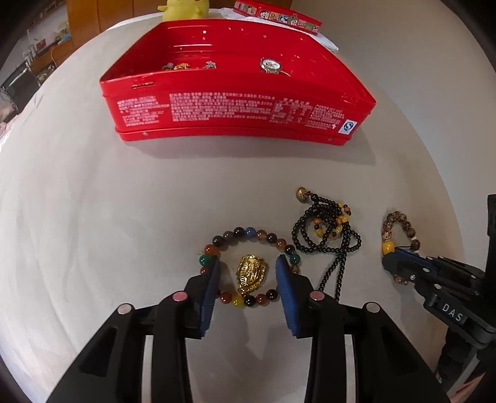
gripper opening for the gold pendant near (251, 277): 1.9 cm
lens-to-open red tin near (242, 108) distance: 13.6 cm
camera proximity the pale worktop near (108, 217) vs the wristwatch near (271, 65): The pale worktop
